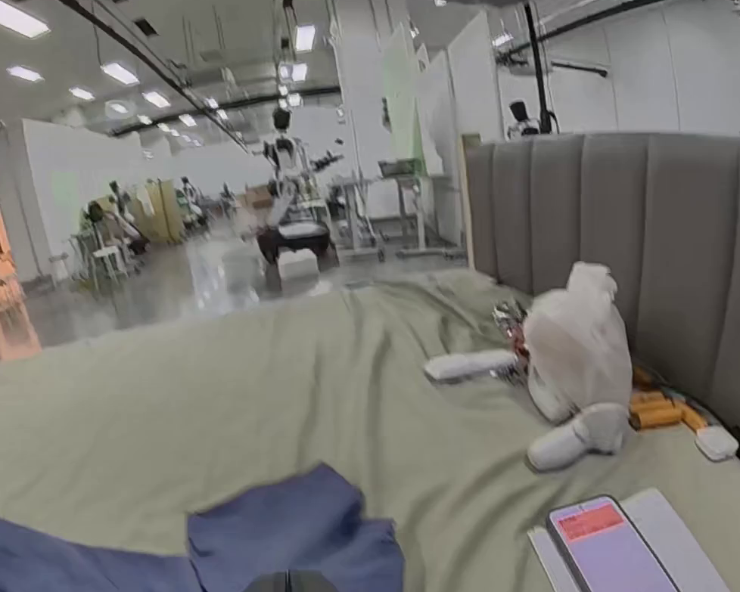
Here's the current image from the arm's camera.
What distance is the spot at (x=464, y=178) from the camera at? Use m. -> About 1.17 metres.
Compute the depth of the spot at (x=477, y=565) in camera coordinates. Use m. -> Looks like 0.30 metres.
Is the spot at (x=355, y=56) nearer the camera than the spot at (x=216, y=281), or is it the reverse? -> Should be the spot at (x=216, y=281).
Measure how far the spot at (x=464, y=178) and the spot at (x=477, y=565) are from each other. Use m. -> Just about 1.04 metres.
